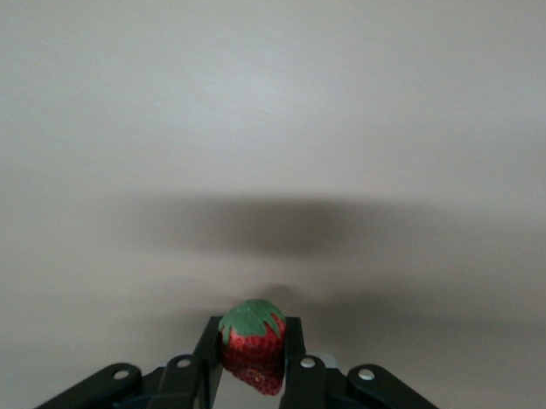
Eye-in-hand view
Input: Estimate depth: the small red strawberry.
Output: 5.1 in
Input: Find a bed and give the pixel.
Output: not visible
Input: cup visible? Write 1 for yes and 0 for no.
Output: 0
